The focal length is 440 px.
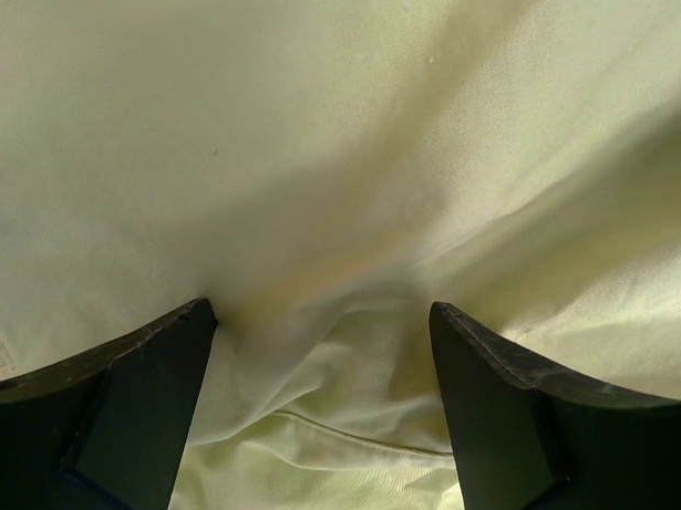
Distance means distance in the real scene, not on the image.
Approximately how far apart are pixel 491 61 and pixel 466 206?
4.0 cm

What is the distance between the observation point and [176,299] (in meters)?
0.144

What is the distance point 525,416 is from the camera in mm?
74

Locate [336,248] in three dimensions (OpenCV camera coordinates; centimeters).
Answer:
(-0.1, -0.2, 13.7)

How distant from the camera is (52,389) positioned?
71 millimetres

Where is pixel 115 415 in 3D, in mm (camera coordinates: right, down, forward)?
(-46, 33, 86)

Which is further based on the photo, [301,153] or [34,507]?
[301,153]

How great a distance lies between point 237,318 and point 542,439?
105mm

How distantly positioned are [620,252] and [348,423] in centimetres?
11.1

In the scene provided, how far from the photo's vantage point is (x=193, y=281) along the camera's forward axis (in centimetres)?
14.3

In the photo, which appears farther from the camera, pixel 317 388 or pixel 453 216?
pixel 317 388

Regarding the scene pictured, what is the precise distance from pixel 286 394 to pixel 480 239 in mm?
88

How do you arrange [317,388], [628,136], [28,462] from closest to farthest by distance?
[28,462], [628,136], [317,388]

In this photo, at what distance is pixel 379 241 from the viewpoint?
13.5 centimetres

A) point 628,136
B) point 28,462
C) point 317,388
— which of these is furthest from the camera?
point 317,388

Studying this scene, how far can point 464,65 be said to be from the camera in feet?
0.378

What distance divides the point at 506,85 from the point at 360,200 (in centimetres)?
5.0

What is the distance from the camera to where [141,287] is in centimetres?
14.0

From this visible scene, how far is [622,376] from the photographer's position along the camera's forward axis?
0.515ft

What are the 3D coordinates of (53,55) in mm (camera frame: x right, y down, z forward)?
(-69, -48, 104)

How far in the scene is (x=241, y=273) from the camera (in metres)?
0.142

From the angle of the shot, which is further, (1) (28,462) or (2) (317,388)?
(2) (317,388)

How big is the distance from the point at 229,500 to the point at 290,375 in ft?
0.247
